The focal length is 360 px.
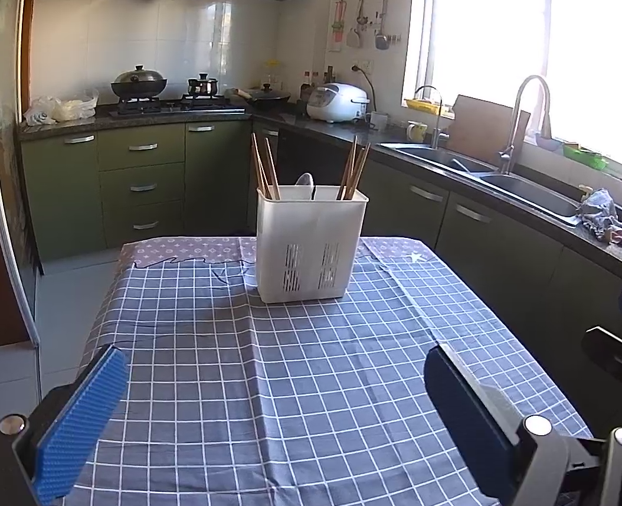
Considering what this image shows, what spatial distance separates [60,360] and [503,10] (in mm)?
2452

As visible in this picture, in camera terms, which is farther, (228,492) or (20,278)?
(20,278)

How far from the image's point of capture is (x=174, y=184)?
6.005 ft

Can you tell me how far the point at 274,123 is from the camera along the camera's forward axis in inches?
69.00

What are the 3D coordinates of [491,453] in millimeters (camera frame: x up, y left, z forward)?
(-47, -44, 69)

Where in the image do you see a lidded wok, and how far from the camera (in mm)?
(138, 85), 1596 mm

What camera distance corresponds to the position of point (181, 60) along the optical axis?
197.8 centimetres

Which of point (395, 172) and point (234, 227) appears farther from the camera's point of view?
point (234, 227)

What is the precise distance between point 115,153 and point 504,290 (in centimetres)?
173.8

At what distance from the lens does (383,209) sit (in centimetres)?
129.7

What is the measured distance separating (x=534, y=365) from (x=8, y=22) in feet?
6.635

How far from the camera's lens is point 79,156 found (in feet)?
4.720

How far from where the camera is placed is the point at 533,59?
1.210 metres

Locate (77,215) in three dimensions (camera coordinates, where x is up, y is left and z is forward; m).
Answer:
(0.189, 1.184, 1.566)

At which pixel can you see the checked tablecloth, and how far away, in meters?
[278, 394], 0.367 meters

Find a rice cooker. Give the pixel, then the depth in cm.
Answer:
(335, 101), 173.4 cm

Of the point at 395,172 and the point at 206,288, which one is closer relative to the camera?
the point at 206,288

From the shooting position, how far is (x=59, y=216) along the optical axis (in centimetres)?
150.4

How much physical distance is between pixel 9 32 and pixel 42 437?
1.816m

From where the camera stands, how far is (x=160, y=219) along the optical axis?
1873 mm
